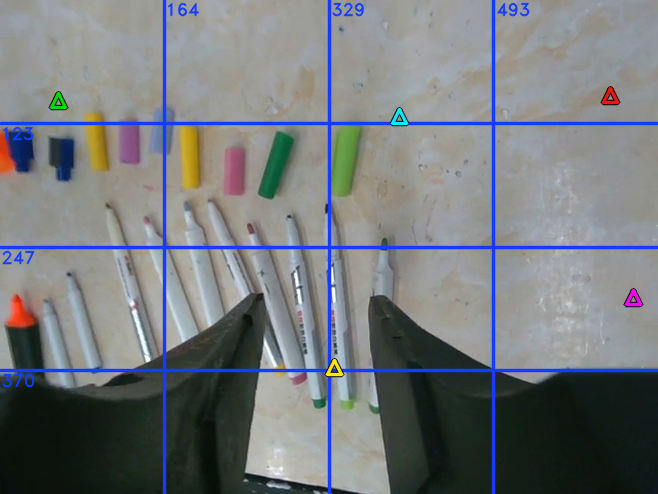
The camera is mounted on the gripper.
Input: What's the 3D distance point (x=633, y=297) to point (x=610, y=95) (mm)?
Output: 106 mm.
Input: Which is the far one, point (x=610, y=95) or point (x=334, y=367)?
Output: Point (x=334, y=367).
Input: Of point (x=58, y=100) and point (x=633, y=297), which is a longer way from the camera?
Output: Point (x=58, y=100).
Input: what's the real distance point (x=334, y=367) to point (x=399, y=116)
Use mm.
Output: 164 mm.
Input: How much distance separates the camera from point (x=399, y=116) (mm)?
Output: 233 mm.
